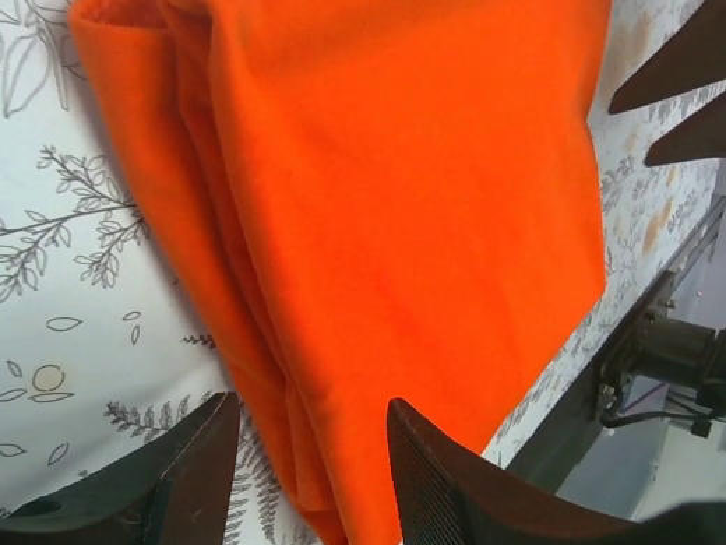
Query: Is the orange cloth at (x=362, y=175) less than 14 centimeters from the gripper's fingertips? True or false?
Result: True
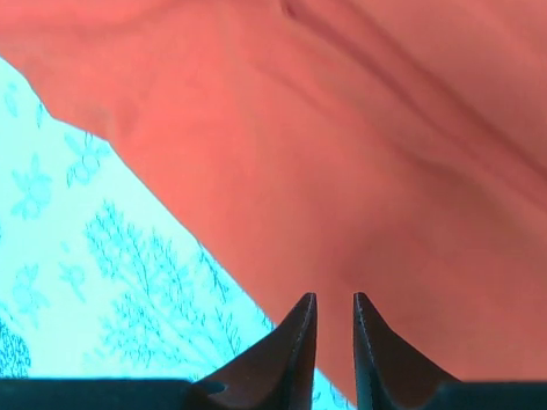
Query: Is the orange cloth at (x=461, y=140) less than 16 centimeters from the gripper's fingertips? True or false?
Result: True
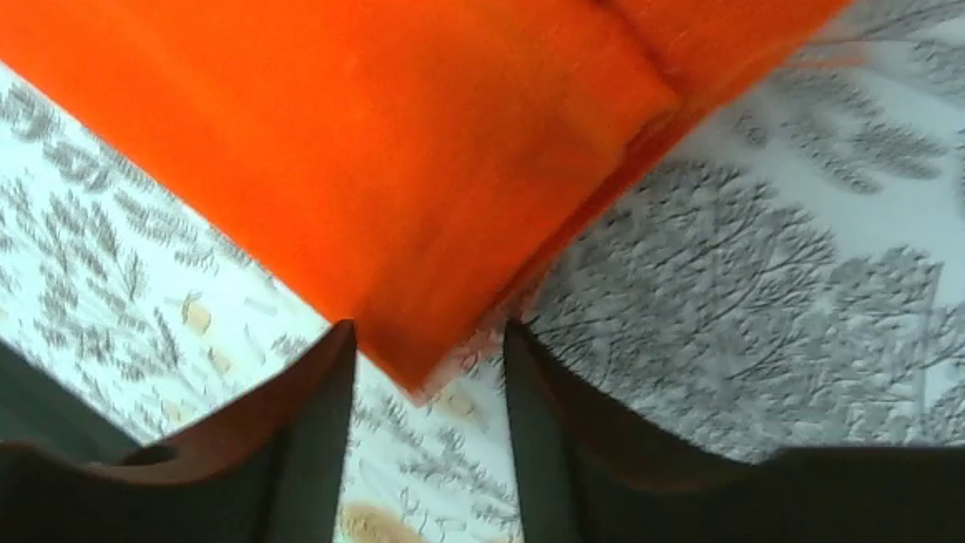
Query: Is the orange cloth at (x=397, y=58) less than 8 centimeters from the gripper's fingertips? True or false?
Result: True
